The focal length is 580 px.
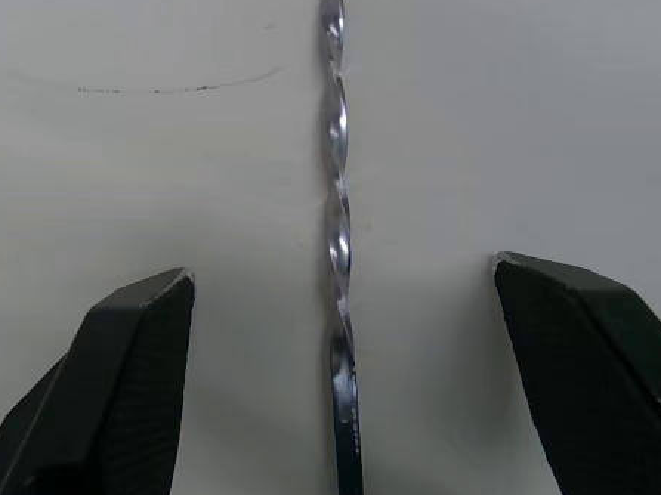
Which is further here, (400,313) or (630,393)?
(400,313)

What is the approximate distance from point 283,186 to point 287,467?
4.7 cm

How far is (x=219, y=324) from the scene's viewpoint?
99 millimetres

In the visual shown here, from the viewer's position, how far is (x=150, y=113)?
0.107m

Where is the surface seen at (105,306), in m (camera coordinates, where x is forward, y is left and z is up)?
(0.072, 0.028, -0.007)

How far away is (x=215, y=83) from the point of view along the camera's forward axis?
0.352ft

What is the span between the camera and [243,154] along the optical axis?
0.105 metres

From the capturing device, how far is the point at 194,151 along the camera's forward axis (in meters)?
0.105

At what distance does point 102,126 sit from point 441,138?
0.062 metres

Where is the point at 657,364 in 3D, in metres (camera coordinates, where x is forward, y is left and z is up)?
(0.064, -0.035, -0.012)

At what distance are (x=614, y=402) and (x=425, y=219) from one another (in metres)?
0.045

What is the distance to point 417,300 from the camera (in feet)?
0.329

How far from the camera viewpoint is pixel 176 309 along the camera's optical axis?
0.081 meters

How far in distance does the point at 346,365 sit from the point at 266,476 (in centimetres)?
2.2

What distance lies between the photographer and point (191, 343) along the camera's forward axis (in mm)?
99

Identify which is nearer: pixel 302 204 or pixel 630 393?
pixel 630 393

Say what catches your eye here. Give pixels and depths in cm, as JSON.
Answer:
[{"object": "twisted handle", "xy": [333, 170], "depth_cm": 10.4}]
